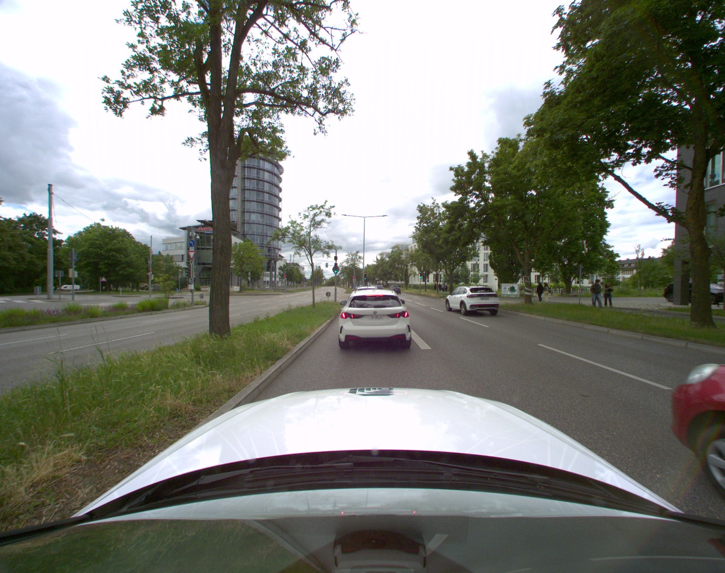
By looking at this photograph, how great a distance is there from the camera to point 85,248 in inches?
1848

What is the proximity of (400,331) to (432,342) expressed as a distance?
1.49 m

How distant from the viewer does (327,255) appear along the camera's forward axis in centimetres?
1490

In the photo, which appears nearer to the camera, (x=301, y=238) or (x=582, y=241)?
(x=301, y=238)

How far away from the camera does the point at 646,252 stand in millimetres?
30525

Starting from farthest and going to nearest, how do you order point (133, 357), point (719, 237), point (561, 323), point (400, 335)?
point (719, 237), point (561, 323), point (400, 335), point (133, 357)

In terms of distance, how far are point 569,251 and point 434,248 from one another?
14219 millimetres

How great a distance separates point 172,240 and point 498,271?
279ft

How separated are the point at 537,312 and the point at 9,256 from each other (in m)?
68.3

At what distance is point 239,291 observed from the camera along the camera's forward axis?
50.7 meters

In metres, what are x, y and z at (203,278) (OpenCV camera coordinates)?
(-44.44, -1.62, 73.55)

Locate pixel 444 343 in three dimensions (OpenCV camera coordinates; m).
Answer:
(2.02, 1.52, 7.13)

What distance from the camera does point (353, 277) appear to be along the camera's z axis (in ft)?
192

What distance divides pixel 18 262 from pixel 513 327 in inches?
2762

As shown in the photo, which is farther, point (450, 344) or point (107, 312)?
point (107, 312)

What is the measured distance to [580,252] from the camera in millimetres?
29396

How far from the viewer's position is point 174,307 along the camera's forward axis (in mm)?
19341

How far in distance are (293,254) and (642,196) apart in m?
15.7

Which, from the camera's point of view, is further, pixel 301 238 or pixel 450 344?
pixel 301 238

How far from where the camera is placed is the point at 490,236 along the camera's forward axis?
17445mm

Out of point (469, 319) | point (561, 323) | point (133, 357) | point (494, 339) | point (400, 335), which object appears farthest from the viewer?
point (469, 319)

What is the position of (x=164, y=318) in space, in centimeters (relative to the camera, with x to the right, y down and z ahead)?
(-1104, 179, 1474)

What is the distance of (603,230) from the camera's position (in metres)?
27.8
